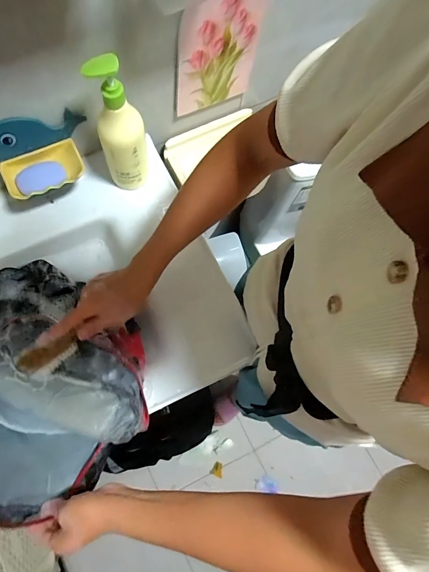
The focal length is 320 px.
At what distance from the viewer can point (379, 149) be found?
0.23 m

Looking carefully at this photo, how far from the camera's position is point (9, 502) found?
0.35 m

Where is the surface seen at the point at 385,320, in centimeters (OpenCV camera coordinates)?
(10.9, 2.5, 22.1)

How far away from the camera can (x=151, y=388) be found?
48.3 centimetres

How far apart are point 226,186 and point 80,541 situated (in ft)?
1.49

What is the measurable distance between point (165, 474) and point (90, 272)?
863 millimetres

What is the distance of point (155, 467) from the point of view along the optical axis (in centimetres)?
109.0

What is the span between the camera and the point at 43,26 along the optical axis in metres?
0.40

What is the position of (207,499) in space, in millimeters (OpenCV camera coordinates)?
(-9, 235, 324)

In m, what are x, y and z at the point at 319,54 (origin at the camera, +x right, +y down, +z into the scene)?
(0.088, -0.201, 0.319)

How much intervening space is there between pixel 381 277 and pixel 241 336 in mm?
321

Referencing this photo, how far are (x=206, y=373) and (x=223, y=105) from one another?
53.6 cm

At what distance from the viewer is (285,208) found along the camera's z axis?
878 mm

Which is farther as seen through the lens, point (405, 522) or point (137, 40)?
point (137, 40)

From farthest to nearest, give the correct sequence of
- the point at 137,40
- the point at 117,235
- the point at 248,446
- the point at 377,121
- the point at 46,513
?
1. the point at 248,446
2. the point at 117,235
3. the point at 137,40
4. the point at 46,513
5. the point at 377,121

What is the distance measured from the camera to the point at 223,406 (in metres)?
1.24

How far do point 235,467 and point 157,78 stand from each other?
4.009ft

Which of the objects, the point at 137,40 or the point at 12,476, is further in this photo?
the point at 137,40

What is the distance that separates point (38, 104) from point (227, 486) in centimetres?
122.2

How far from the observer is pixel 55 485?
37.0 cm

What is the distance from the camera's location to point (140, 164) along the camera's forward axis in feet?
1.78

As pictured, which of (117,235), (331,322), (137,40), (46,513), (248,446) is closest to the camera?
(331,322)

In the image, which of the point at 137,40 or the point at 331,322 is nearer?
the point at 331,322
